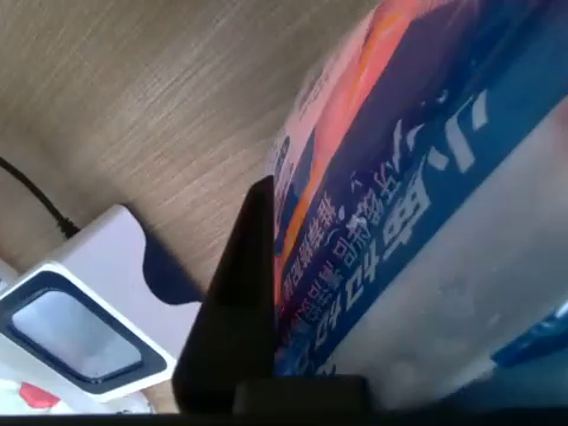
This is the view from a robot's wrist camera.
measured depth of the scanner at (71, 326): 21.7 centimetres
lens-to-point at (107, 370) distance: 23.6 centimetres
direct distance the point at (186, 234)–the scanner at (71, 326): 8.2 centimetres
nearer of the point at (71, 285) and the point at (144, 180): The point at (71, 285)
